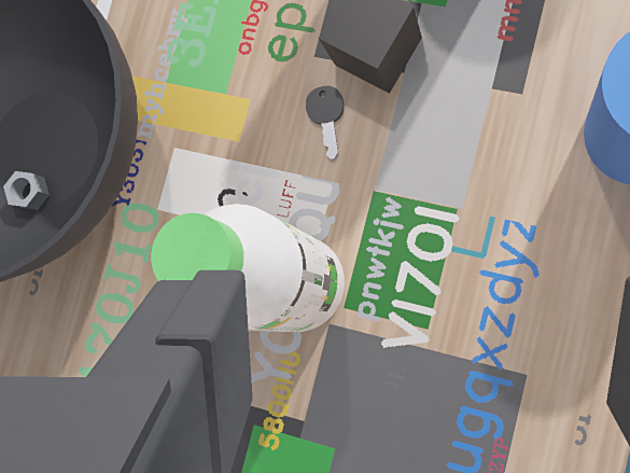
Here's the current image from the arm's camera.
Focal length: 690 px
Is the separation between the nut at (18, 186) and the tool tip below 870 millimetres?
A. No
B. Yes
B.
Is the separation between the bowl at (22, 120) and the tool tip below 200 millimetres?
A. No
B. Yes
A.
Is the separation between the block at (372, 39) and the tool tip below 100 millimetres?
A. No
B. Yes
A.
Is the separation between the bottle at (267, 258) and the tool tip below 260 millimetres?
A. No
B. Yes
B.
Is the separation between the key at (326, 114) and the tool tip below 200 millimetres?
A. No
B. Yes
A.
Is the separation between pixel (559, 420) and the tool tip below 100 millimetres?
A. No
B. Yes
A.
